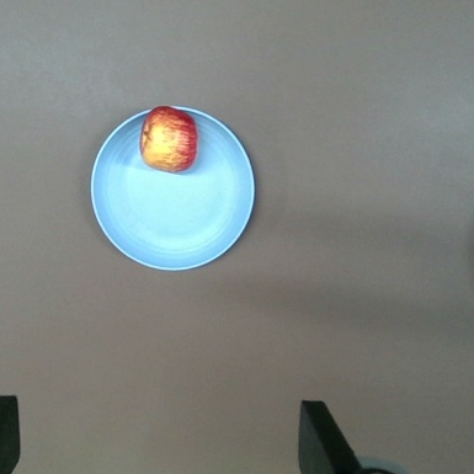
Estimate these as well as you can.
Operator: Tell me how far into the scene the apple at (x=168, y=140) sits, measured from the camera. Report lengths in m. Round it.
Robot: 0.54 metres
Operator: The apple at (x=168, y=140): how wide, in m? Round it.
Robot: 0.06 metres
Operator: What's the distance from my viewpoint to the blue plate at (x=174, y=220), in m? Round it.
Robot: 0.61 metres
